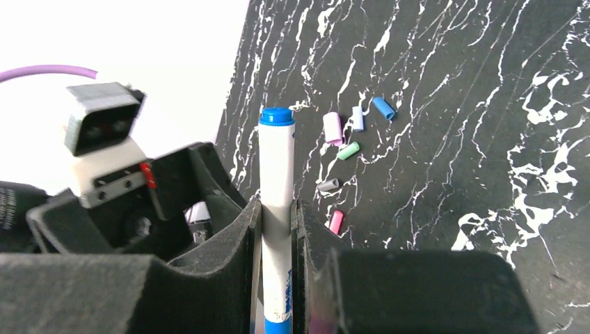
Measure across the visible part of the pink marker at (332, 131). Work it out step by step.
True size ~ 4.4 cm
Edge pixels: (331, 112), (334, 144)
Size in pixels = sqrt((334 - 331)**2 + (144 - 112)**2) = 32 px
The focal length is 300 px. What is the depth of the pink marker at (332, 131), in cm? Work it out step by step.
Distance = focal length * true size / size in pixels = 300 * 4.4 / 32 = 41.2 cm
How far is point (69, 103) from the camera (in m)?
0.176
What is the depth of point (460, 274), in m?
0.032
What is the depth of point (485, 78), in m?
0.279
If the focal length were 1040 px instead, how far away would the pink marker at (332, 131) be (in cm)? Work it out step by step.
Distance = focal length * true size / size in pixels = 1040 * 4.4 / 32 = 143.0 cm
